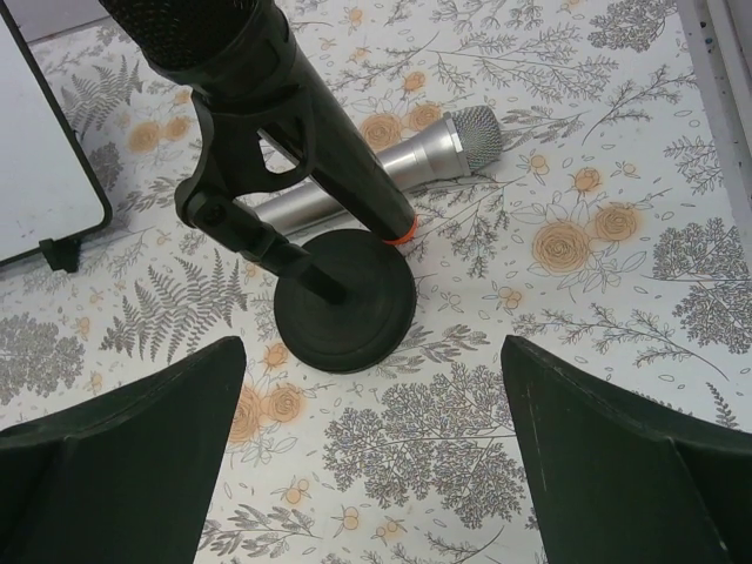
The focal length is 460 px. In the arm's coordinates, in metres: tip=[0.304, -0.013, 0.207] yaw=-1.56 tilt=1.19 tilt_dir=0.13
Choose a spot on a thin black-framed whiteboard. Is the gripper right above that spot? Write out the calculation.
Thin black-framed whiteboard: at (53, 200)
Going straight down, the gripper lands at: (452, 393)
Offset right in the picture ≈ -0.355 m
Offset up in the picture ≈ 0.177 m
Picture right, in the arm's axes = (cos(yaw), sin(yaw)) = (cos(-1.56), sin(-1.56)) = (0.011, -1.000)
Picture up, in the arm's axes = (-sin(yaw), cos(yaw)) = (1.000, 0.011)
Move = offset right · picture right + offset up · picture up = -0.355 · (0.011, -1.000) + 0.177 · (1.000, 0.011) = (0.173, 0.357) m
New position = tip + move = (0.304, -0.013) + (0.173, 0.357) = (0.477, 0.344) m
Length of the move = √(0.173² + 0.357²) = 0.397 m
Lined up (within 0.02 m)? 0.397 ≥ 0.02, so no
